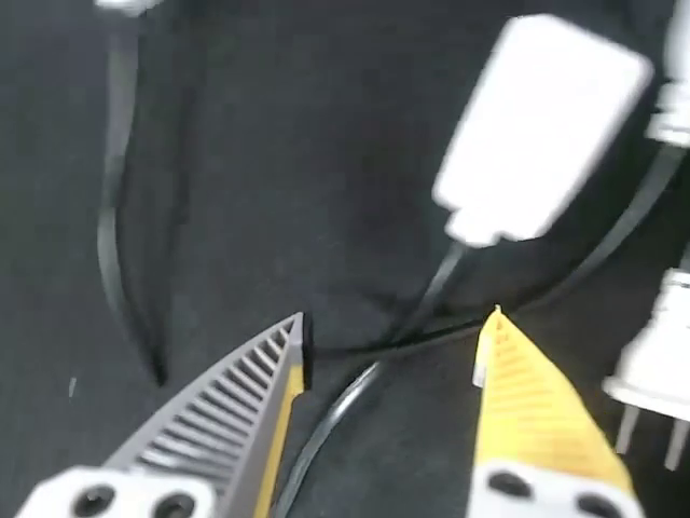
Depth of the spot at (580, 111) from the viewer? 11.6 cm
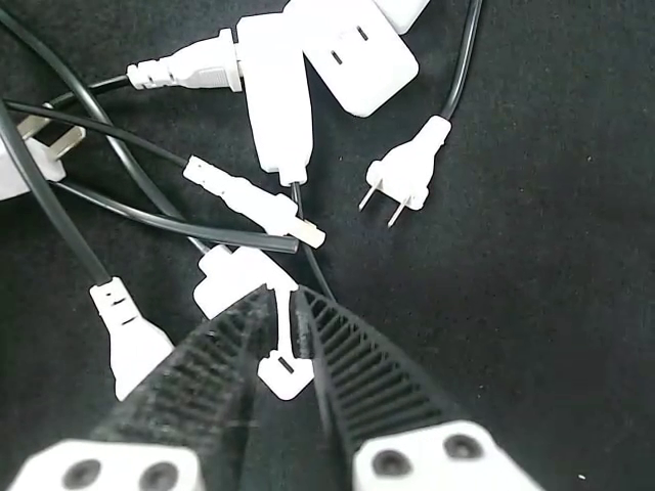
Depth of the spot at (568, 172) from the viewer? 19.6 cm
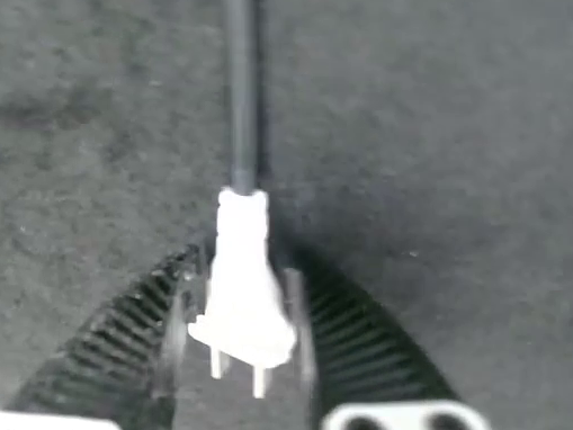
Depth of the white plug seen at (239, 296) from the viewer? 11.2 cm
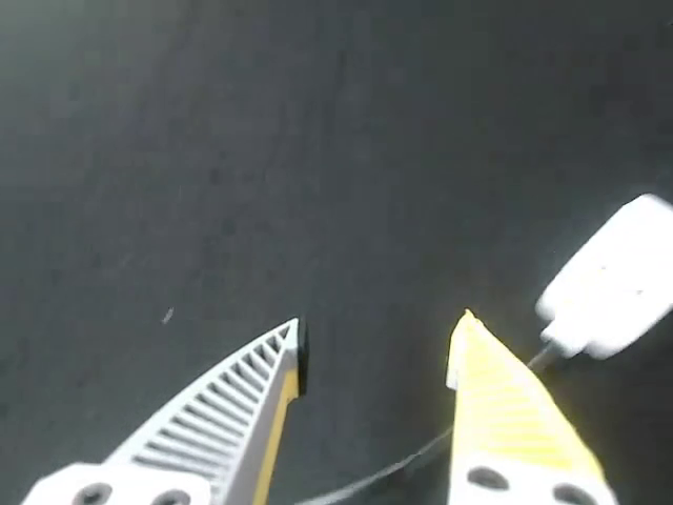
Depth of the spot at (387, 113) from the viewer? 22.4 cm
